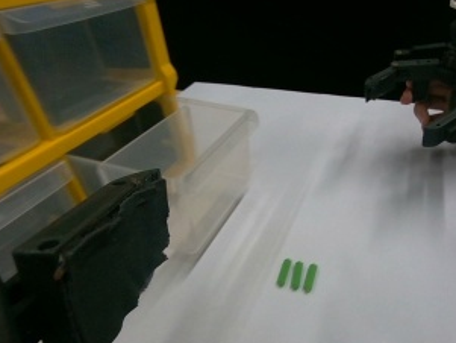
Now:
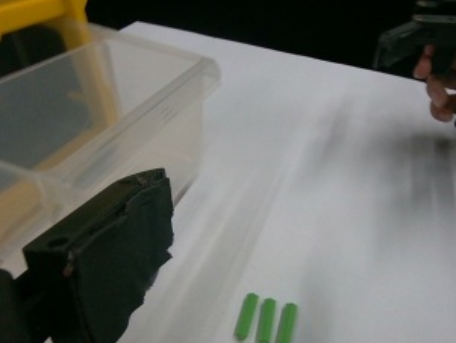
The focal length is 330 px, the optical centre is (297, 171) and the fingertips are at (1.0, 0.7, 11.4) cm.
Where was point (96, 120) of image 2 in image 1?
[179, 156]
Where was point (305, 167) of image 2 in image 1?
[325, 179]
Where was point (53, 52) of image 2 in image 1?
[157, 118]
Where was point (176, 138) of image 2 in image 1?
[233, 163]
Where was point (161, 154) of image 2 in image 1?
[222, 175]
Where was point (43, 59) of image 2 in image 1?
[152, 125]
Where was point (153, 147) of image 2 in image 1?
[218, 172]
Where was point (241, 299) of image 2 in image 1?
[280, 262]
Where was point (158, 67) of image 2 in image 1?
[220, 118]
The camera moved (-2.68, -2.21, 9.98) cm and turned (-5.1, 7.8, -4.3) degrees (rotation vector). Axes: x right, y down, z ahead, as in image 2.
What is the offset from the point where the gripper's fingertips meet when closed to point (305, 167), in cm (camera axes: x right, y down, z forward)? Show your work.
Same point in image 1: (325, 179)
Lens distortion: small
Without the rotation = (325, 179) rotated by (5.1, -7.8, 4.3) degrees = (280, 150)
Disparity in x = 280 - 305 = -25 px
Pixels from centre = 280 - 297 = -17 px
Depth = (focal length * move right - pixels from centre * move ahead) / disparity = (330 * (-2.68) - (-17) * 9.98) / (-25) = (-884.4 - (-169.66)) / (-25) = -714.74 / (-25) = 28.6 cm
Right of the camera = (x - centre x) * depth / focal length = (305 - 297) * 28.6 / 330 = 0.7 cm
Down from the camera = (y - centre y) * depth / focal length = (167 - 171) * 28.6 / 330 = -0.3 cm
From the fingertips = (right, down, depth) - fingertips = (0.7, -0.3, 28.6) - (1.0, 0.7, 11.4) = (-0.3, -1.0, 17.2) cm
Between the fingers? no
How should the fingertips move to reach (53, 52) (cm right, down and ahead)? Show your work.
Same point in image 1: (157, 118)
Lens distortion: small
Without the rotation = (157, 118) rotated by (5.1, -7.8, 4.3) degrees = (103, 69)
Disparity in x = 103 - 53 = 50 px
Pixels from centre = 103 - 297 = -194 px
Depth = (focal length * move right - pixels from centre * move ahead) / disparity = (330 * (-2.68) - (-194) * 9.98) / 50 = (-884.4 - (-1936.12)) / 50 = 1051.72 / 50 = 21.0 cm
Right of the camera ≈ -15.7 cm
Down from the camera ≈ -7.7 cm
From the fingertips = (right, down, depth) - fingertips = (-15.7, -7.7, 21.0) - (1.0, 0.7, 11.4) = (-16.7, -8.4, 9.6) cm
Between the fingers? no
